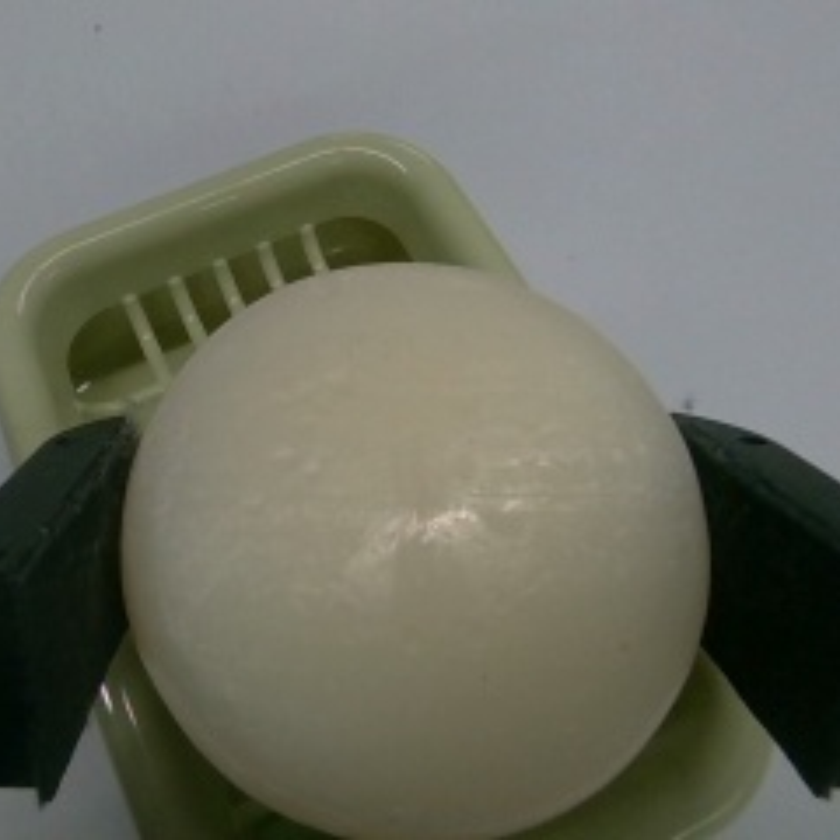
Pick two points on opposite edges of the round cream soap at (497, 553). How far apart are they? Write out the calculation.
Real size: about 6.1 cm
Endpoints: (124, 553), (705, 553)
Size in the image = 705 - 124 = 581 px
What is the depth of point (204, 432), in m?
0.079
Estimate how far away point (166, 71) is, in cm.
18.5
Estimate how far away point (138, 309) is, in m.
0.137
